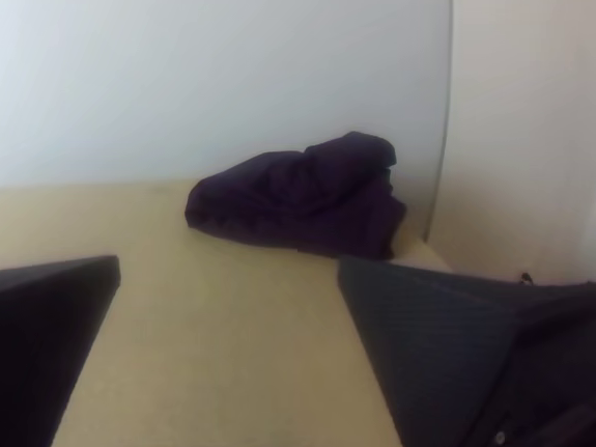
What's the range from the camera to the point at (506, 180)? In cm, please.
68.4 cm
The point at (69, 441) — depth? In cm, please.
15.6 cm
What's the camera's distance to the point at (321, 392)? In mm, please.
224 mm
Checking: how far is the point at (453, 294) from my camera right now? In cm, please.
6.5 cm
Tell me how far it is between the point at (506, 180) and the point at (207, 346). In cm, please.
70.3 cm
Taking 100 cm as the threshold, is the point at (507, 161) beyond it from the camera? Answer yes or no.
no
